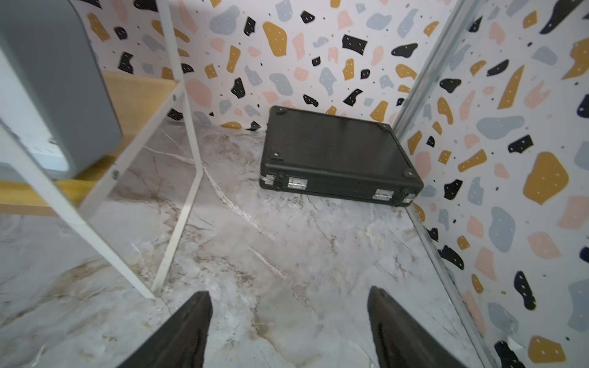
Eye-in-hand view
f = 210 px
[request] is it lined up with the black case near (342, 157) within 4 centimetres or not
Write 1 for yes and 0 for no.
[reply] 0
[request] Would a 50 centimetres advance of the TCP along its approach vector fall short of the black case near (342, 157)? Write 1 for yes and 0 for no.
[reply] 0
